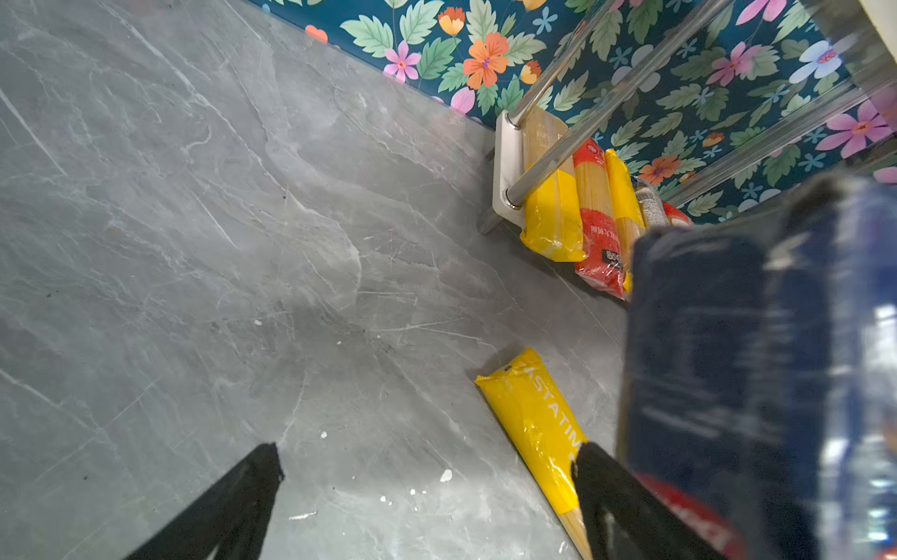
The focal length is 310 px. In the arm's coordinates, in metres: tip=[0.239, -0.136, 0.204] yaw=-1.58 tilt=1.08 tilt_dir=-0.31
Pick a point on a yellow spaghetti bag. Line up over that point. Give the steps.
Yellow spaghetti bag: pixel (524, 397)
Spot straight below the gripper: (311, 472)
Offset right in the image ≈ 0.201 m
Offset up in the image ≈ 0.065 m
Image right, in the arm's axes = (cos(yaw), sin(yaw)) = (cos(-1.58), sin(-1.58)) = (-0.009, -1.000)
Image up, in the arm's axes = (-sin(yaw), cos(yaw)) = (1.000, -0.009)
Move = offset right × image right + offset up × image up = 0.201 × (-0.009, -1.000) + 0.065 × (1.000, -0.009) = (0.063, -0.202) m
Goal = tip + move = (0.239, -0.136) + (0.063, -0.202) = (0.302, -0.338) m
Distance to move = √(0.063² + (-0.202)²) = 0.212 m
Lined up already (within 0.02 m)? 0.212 ≥ 0.02, so no
